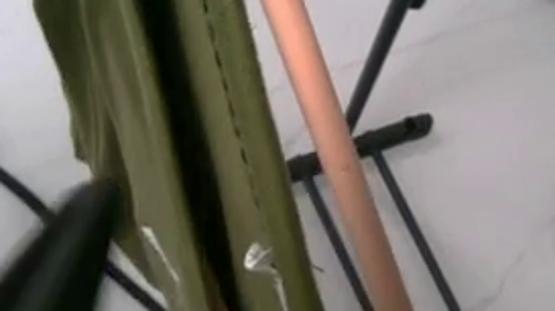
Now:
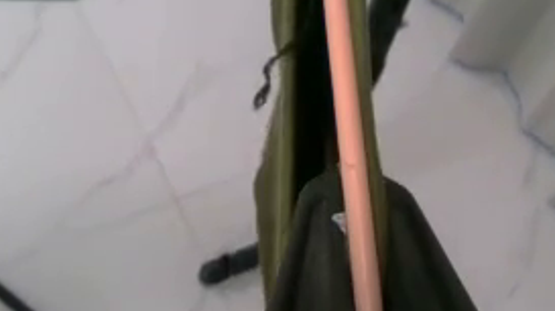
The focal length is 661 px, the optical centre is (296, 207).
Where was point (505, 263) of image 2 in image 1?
[547, 193]
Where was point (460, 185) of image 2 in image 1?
[506, 109]
